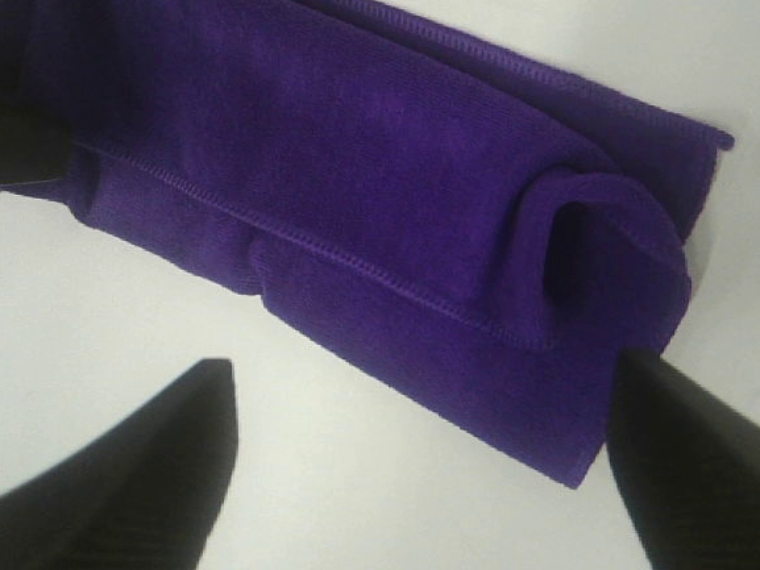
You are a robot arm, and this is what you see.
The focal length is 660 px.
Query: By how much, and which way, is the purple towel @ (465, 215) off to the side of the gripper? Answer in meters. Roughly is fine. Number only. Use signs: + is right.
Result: 0.02
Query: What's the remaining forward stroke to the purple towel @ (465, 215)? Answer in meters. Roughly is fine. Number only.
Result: 0.13
